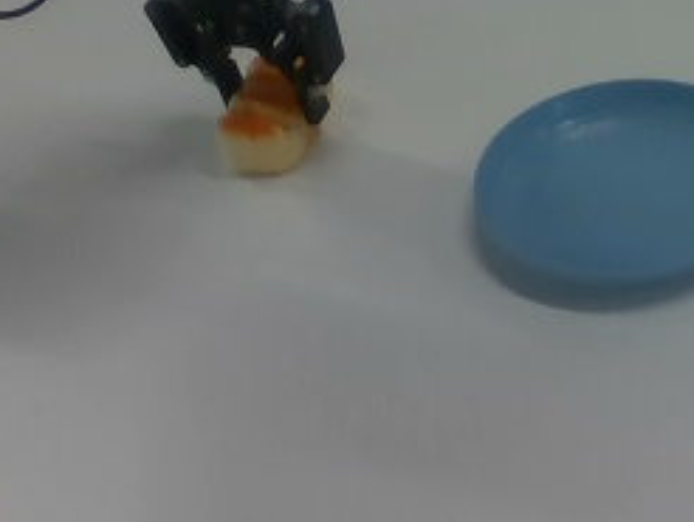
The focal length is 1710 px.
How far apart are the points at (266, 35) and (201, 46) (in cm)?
5.7
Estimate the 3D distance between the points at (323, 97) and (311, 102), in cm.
0.9
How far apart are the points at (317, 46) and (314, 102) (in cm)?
6.6
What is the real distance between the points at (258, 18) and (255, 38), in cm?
1.5
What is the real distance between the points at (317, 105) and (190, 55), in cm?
10.1
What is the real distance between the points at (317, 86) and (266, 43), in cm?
5.2
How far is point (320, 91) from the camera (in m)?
1.20
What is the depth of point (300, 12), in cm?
114.6
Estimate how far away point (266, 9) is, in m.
1.15
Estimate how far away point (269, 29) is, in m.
1.16
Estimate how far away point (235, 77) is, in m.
1.24
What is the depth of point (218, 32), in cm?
118.6
